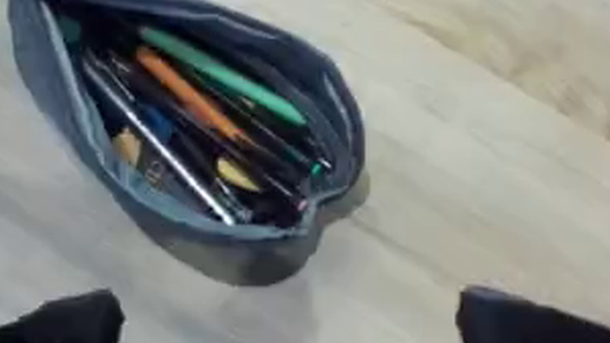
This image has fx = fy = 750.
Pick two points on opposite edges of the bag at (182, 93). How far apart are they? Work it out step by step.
Actual size ≈ 11.3 cm
Endpoints: (104, 181), (251, 19)
Size in pixels = sqrt((251 - 104)^2 + (181 - 19)^2) = 219 px
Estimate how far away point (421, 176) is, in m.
0.463
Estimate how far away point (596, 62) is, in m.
0.482
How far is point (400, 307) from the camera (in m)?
0.443
